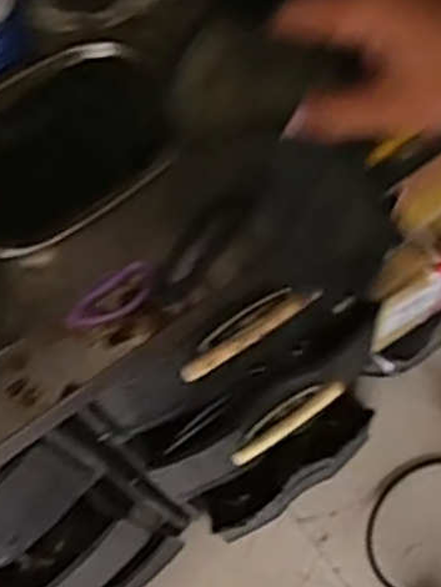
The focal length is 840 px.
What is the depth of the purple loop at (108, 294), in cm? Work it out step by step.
Endpoints: (70, 328), (153, 268)
Actual size: about 7.9 cm
Size in pixels = sqrt((153 - 70)^2 + (328 - 268)^2) = 102 px
Depth = focal length * actual size / size in pixels = 840 * 7.9 / 102 = 65.1 cm
